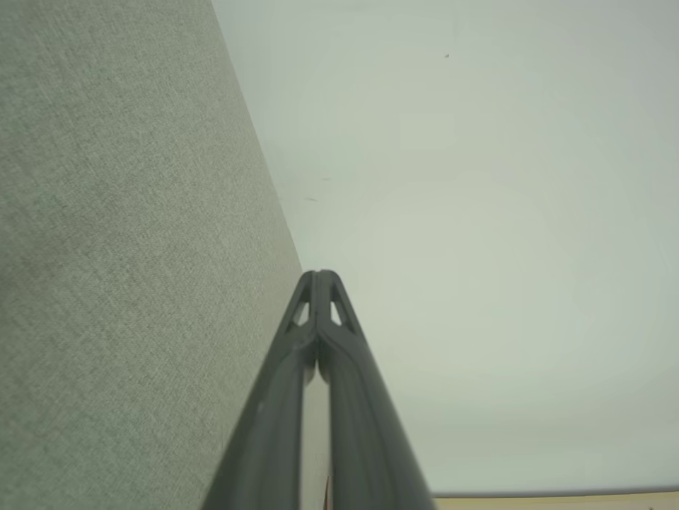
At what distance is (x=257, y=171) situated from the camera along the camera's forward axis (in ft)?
1.03

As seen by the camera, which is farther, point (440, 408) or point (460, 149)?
point (440, 408)

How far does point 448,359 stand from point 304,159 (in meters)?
0.59

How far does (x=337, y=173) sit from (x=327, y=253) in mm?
168

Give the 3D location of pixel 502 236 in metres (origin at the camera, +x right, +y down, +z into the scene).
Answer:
(0.288, -0.034, 0.633)

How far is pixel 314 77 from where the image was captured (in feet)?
1.55

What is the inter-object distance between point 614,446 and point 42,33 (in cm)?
130.1

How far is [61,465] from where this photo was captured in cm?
11.3

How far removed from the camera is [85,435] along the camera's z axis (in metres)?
0.12

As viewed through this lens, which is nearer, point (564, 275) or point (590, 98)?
point (590, 98)

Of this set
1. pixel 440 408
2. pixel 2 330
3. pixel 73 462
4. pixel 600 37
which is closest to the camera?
pixel 2 330

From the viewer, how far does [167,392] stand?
166 mm

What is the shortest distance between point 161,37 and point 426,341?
2.503 feet

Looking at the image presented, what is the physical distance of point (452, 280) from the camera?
2.288 ft

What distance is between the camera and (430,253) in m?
0.66

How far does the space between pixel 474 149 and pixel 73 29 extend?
1.715 ft

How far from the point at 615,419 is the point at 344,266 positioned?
32.20 inches

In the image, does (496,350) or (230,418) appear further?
(496,350)

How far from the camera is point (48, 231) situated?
0.11m

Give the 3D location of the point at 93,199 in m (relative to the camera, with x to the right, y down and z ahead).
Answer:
(-0.100, -0.023, 0.130)

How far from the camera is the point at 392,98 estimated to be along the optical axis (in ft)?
1.61

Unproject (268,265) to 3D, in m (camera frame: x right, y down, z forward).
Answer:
(-0.065, 0.010, 0.308)

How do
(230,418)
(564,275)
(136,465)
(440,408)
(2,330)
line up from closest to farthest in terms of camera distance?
(2,330) → (136,465) → (230,418) → (564,275) → (440,408)
